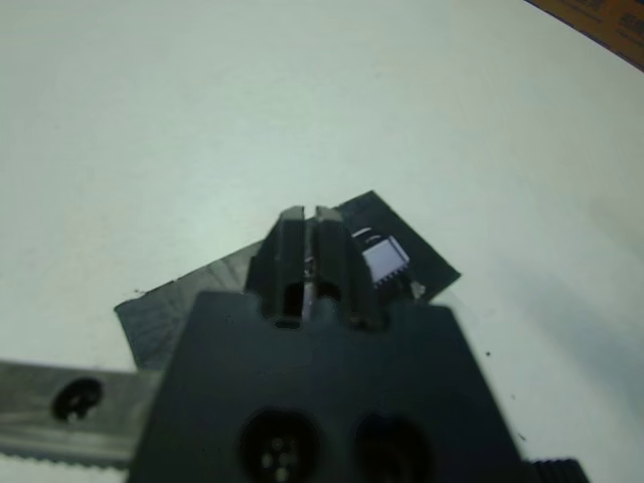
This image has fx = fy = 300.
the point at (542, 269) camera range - 14.1 cm
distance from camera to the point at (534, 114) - 21.7 cm
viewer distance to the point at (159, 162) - 14.0 cm
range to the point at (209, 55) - 18.5 cm
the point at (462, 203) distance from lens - 15.7 cm
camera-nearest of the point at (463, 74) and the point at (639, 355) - the point at (639, 355)
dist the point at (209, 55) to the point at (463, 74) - 18.8 cm
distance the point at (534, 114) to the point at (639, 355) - 17.3 cm
